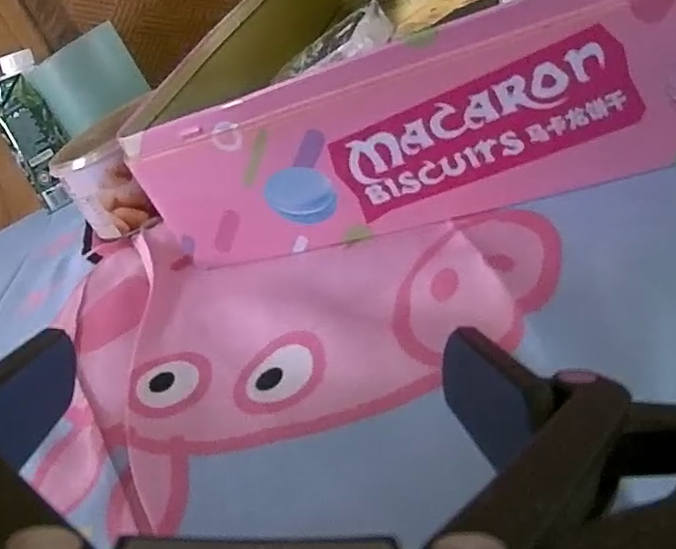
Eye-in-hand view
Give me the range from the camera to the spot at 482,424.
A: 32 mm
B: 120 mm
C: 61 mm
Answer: B
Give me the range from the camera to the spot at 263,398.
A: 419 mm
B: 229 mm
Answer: B
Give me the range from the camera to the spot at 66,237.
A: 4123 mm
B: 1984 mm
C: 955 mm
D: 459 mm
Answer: D
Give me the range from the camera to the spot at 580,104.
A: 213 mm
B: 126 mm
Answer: A
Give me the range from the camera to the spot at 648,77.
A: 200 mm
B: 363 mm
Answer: A
